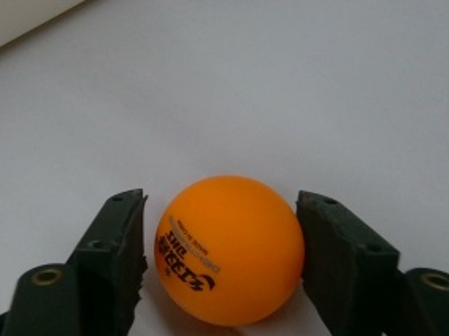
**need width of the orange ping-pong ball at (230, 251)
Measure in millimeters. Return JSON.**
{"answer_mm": 33}

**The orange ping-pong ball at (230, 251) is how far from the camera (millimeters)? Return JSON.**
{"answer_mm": 67}

